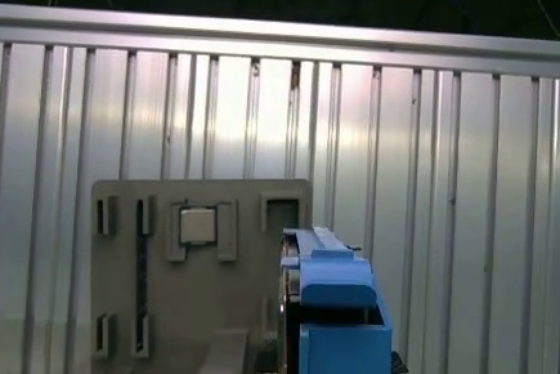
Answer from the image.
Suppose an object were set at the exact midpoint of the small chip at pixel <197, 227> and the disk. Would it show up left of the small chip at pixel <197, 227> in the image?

no

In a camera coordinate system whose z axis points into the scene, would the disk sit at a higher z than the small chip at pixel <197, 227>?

no

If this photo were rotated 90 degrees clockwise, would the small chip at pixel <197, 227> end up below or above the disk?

above

